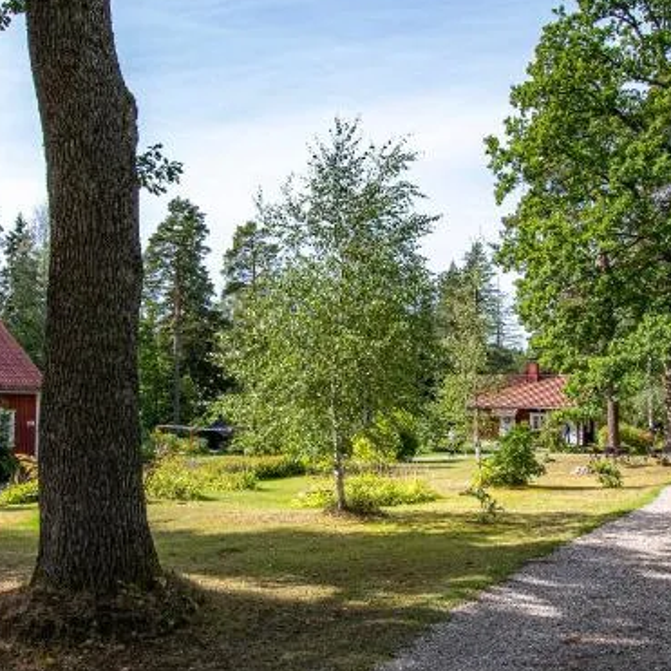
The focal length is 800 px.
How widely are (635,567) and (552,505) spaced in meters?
6.73

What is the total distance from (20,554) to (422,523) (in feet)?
21.3

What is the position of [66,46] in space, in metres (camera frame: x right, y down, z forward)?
(-2.09, -2.24, 6.11)

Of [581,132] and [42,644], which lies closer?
[42,644]

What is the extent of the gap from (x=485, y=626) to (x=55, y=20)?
5.88m

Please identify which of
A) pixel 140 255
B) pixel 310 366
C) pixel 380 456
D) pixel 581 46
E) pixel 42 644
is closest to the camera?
pixel 42 644

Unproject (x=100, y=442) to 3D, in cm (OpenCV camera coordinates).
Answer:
(-179, 81, 595)

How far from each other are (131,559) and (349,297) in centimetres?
806

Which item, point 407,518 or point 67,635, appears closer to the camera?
point 67,635

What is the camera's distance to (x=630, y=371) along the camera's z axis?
2485 cm

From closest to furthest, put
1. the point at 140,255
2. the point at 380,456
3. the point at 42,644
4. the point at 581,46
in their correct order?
the point at 42,644, the point at 140,255, the point at 380,456, the point at 581,46

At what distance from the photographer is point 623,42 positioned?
2639 centimetres

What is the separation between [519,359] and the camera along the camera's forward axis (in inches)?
2874

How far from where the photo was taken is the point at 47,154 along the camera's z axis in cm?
617

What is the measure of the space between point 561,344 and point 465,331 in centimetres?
609

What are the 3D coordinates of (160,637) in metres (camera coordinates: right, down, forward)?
(-1.30, 2.23, 5.78)

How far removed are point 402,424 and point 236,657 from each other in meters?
8.58

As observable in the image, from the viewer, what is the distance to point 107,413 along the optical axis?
600 centimetres

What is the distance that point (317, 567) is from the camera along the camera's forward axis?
362 inches

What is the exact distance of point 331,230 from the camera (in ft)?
46.3

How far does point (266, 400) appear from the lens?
1374cm

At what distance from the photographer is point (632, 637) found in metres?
6.24
